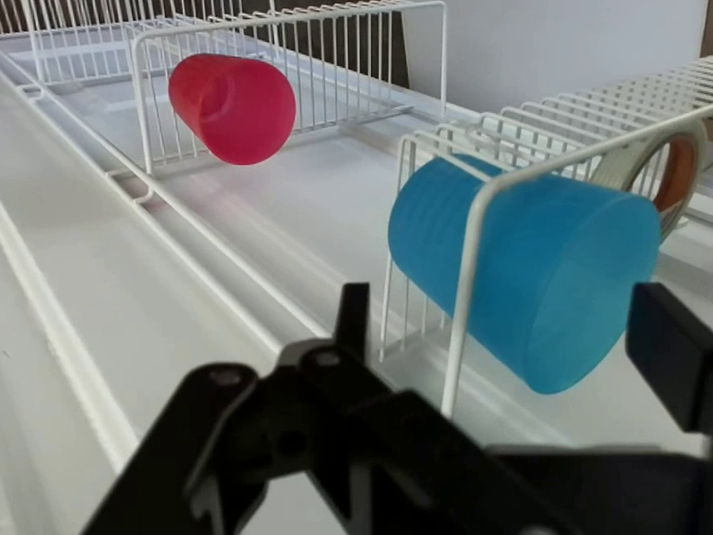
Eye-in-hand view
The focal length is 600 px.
Q: Taking image rows numbered from the bottom, is the row of the plain blue cup at pixel (569, 245) minus the row of the bright pink cup at pixel (232, 96) negative or positive?
A: Negative.
Q: If this photo were printed on thin paper and viewed through the back against a light, would the tape roll appear to the right or left of the bright pink cup at pixel (232, 96)?
A: Left.
Q: Imagine showing someone this image flipped left-to-right; which object would they see farther right, the plain blue cup at pixel (569, 245) or the bright pink cup at pixel (232, 96)?
A: The bright pink cup.
Q: Would a stick that only spans the distance from the camera to the tape roll be long enough to touch the plain blue cup at pixel (569, 245) from the camera?
A: Yes.
Q: If a flash went off at the camera, which object would its light reach last, the plain blue cup at pixel (569, 245) or the tape roll?
A: The tape roll.
